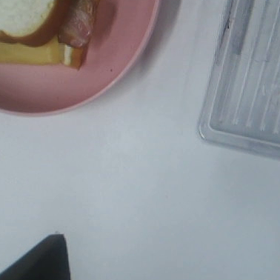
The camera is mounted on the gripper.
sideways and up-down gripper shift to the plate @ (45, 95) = 0.099 m left / 0.011 m up
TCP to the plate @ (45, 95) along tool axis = 0.207 m
